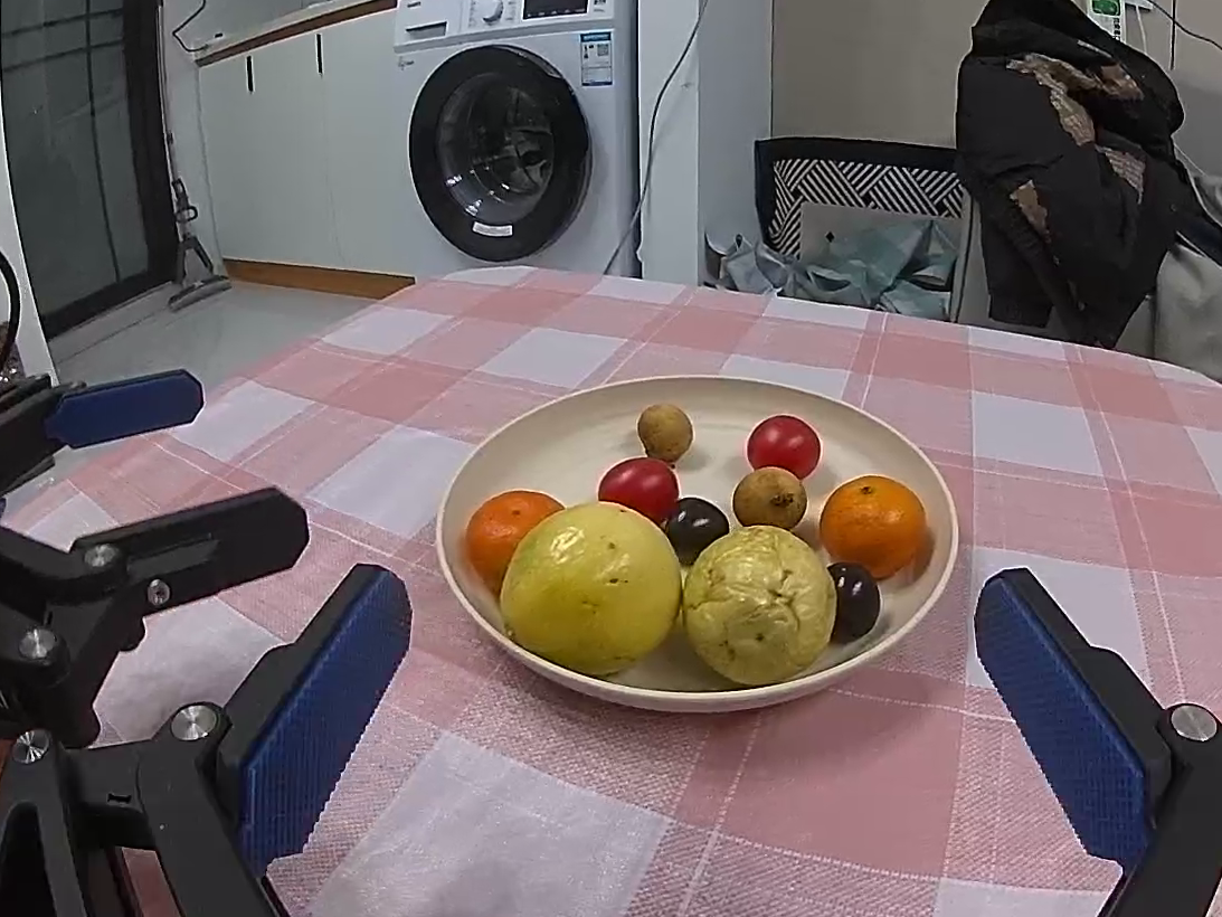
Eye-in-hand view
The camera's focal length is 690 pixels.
Now determine: the cream plate or the large yellow-green fruit near (589, 595), which is farther from the camera? Answer in a sentence.

Between the large yellow-green fruit near (589, 595) and the cream plate, the one that lies farther from the camera is the cream plate.

How far is the red tomato near (787, 444) from me, looking through this camera? Roughly is fine. Answer in a sentence.

Along the camera's viewing axis, the red tomato near (787, 444) is 0.29 meters out.

How wide do my fingers need to spread to hold the large yellow-green fruit near (589, 595)? Roughly is fine. Answer in a sentence.

The width of the large yellow-green fruit near (589, 595) is 0.05 meters.

